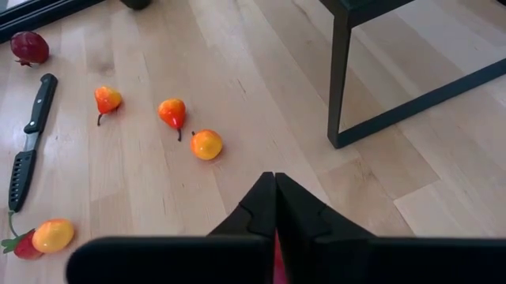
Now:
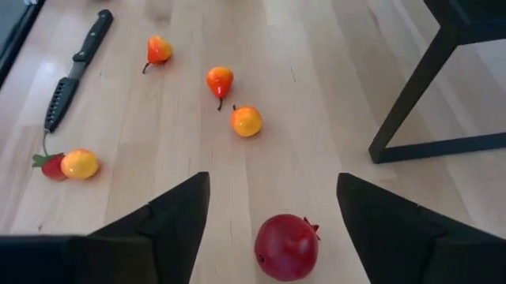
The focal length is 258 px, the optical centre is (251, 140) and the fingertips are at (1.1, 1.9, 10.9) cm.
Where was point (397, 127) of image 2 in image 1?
[339, 112]
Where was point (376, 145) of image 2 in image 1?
[331, 132]
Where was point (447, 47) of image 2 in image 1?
[344, 32]
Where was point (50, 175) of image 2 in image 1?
[25, 256]
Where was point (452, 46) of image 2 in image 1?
[347, 30]
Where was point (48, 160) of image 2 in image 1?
[19, 241]
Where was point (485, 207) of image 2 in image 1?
[446, 159]
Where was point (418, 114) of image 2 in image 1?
[364, 88]
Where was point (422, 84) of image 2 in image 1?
[340, 69]
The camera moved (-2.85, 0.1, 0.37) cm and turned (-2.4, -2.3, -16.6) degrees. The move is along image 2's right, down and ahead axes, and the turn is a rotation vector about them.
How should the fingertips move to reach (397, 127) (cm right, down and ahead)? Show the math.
Match in image 1: (339, 112)
Lens distortion: small
With the camera's turn undone = (339, 112) rotated by (2.4, 2.3, 16.6) degrees = (357, 129)
Disparity in x = 357 − 397 = -40 px
Pixels from centre = 357 − 251 = 106 px
Depth = (focal length × move right − pixels from centre × move ahead) ÷ disparity = (258 × (-2.85) − 106 × 0.37) ÷ (-40) = (-735.3 − 39.22) ÷ (-40) = -774.52 ÷ (-40) = 19.4 cm
Right of the camera = (x − centre x) × depth ÷ focal length = (397 − 251) × 19.4 ÷ 258 = 11.0 cm
Down from the camera = (y − centre y) × depth ÷ focal length = (127 − 140) × 19.4 ÷ 258 = -1.0 cm
From the fingertips = (right, down, depth) − fingertips = (11.0, -1.0, 19.4) − (1.1, 1.9, 10.9) = (9.9, -2.9, 8.5) cm
Between the fingers? no
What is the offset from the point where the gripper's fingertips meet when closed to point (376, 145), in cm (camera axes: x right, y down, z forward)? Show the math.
Match in image 1: (331, 132)
Lens distortion: small
With the camera's turn undone = (331, 132) rotated by (2.4, 2.3, 16.6) degrees = (343, 146)
Disparity in x = 343 − 376 = -33 px
Pixels from centre = 343 − 251 = 92 px
Depth = (focal length × move right − pixels from centre × move ahead) ÷ disparity = (258 × (-2.85) − 92 × 0.37) ÷ (-33) = (-735.3 − 34.04) ÷ (-33) = -769.34 ÷ (-33) = 23.3 cm
Right of the camera = (x − centre x) × depth ÷ focal length = (376 − 251) × 23.3 ÷ 258 = 11.3 cm
Down from the camera = (y − centre y) × depth ÷ focal length = (145 − 140) × 23.3 ÷ 258 = 0.5 cm
From the fingertips = (right, down, depth) − fingertips = (11.3, 0.5, 23.3) − (1.1, 1.9, 10.9) = (10.2, -1.4, 12.4) cm
Between the fingers? no
